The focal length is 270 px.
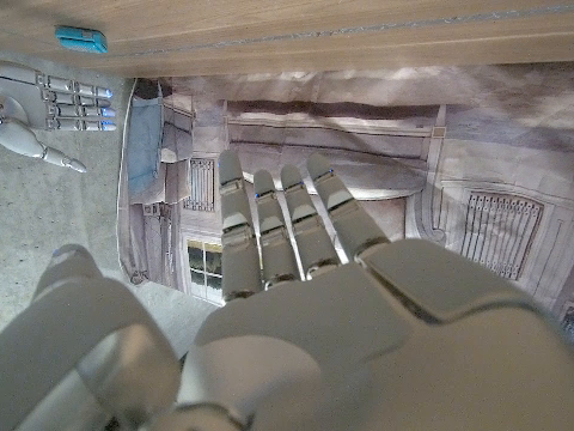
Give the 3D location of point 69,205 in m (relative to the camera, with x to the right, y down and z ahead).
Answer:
(-0.823, -0.035, 0.928)

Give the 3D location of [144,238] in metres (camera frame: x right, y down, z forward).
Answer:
(-0.651, 0.098, 1.148)

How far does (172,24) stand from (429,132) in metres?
0.62

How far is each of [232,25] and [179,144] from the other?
0.62 metres

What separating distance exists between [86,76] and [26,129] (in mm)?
741

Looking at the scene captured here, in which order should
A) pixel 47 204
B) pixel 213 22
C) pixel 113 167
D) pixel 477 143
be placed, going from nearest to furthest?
pixel 213 22 → pixel 477 143 → pixel 47 204 → pixel 113 167

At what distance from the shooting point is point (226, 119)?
2.769 ft

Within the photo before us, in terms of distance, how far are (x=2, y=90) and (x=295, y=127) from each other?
0.61 metres

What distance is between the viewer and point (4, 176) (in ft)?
2.42

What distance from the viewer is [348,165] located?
0.74 metres

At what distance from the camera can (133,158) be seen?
105.3 cm

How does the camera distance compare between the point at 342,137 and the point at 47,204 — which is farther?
the point at 47,204

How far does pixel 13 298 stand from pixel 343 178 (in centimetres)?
112.1

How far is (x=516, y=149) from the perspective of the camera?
0.64m

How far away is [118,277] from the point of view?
115.9 centimetres

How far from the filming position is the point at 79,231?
976 mm

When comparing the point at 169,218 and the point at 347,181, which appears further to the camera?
the point at 169,218

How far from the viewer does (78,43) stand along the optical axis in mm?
497

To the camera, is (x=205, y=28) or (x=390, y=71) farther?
(x=390, y=71)

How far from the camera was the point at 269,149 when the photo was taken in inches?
31.25

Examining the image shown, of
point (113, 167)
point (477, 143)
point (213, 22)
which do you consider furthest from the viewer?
point (113, 167)

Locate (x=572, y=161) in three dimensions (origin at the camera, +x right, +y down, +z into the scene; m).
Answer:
(0.562, -0.098, 0.606)

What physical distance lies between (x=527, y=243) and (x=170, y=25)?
2.844 ft
